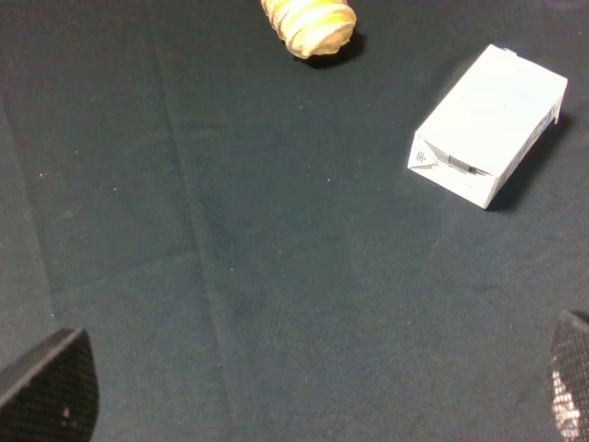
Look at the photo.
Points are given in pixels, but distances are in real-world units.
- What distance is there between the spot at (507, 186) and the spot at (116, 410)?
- roughly 29.2 cm
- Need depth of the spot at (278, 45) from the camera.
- roughly 47.0 cm
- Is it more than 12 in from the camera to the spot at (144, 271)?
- yep
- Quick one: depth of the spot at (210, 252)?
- roughly 37.2 cm
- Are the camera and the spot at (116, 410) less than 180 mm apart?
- nope
